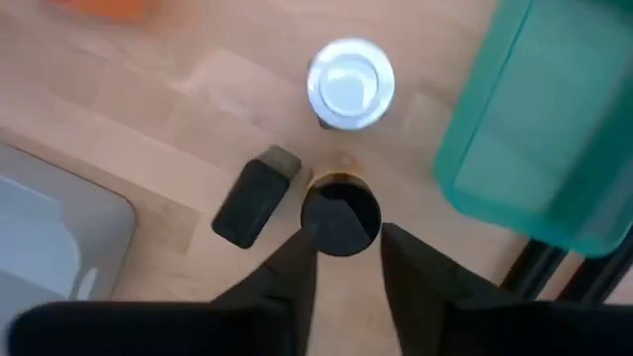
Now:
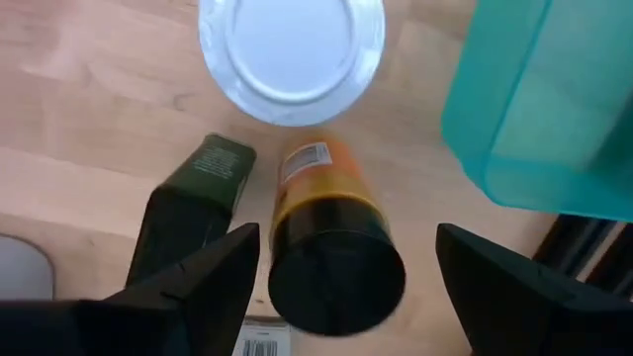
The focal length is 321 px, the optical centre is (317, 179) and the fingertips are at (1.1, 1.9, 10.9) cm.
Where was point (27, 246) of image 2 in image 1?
[125, 203]
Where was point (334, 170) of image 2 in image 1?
[350, 167]
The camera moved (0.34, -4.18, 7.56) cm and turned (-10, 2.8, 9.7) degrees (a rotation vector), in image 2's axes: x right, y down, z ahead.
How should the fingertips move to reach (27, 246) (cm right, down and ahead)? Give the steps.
Match in image 1: (125, 203)
Lens distortion: small
Without the rotation = (125, 203) rotated by (10, -2.8, -9.7) degrees = (107, 181)
Parallax in x = 107 - 27 = 80 px
Pixels from centre = 107 - 317 = -210 px
Depth = (focal length * move right - pixels from centre * move ahead) / parallax = (321 * 0.34 - (-210) * 7.56) / 80 = (109.14 - (-1587.6)) / 80 = 1696.74 / 80 = 21.2 cm
Right of the camera ~ -19.5 cm
Down from the camera ~ 4.5 cm
Offset = (right, down, depth) - fingertips = (-19.5, 4.5, 21.2) - (1.1, 1.9, 10.9) = (-20.6, 2.6, 10.3) cm
Between the fingers? no
